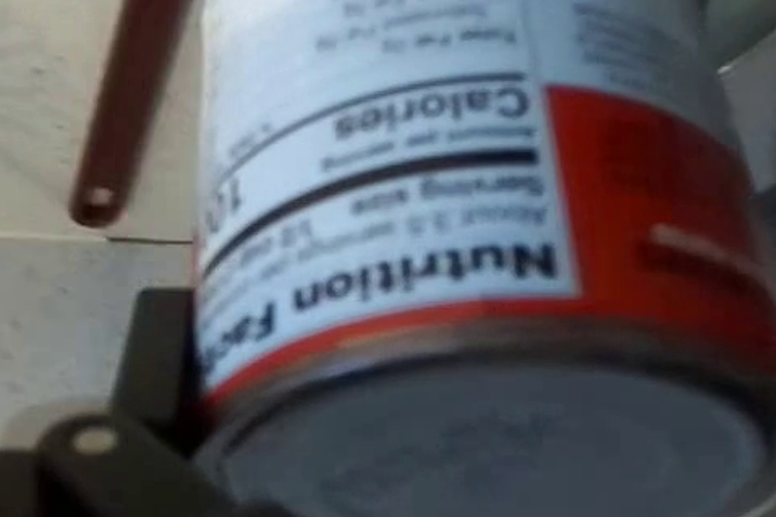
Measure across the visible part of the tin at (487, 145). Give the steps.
Physical size: about 6.6 cm
Edge pixels: (198, 204), (724, 98)
Apparent size = sqrt((724 - 198)^2 + (204 - 98)^2) = 537 px
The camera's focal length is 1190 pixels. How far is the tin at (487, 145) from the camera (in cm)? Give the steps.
Depth = focal length * physical size / apparent size = 1190 * 6.6 / 537 = 14.6 cm
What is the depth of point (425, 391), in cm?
12.4
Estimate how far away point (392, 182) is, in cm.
13.0
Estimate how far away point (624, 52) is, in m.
0.140
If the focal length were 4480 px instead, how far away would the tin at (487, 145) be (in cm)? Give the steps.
Depth = focal length * physical size / apparent size = 4480 * 6.6 / 537 = 55.1 cm
